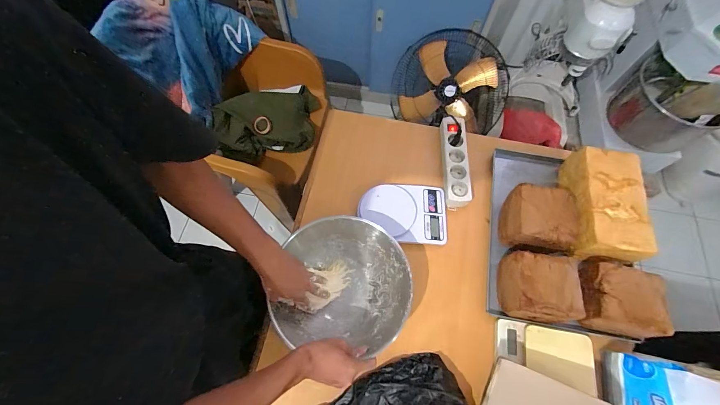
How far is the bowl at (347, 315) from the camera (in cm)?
62.1
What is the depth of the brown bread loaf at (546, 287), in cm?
59.8
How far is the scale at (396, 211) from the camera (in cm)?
72.3
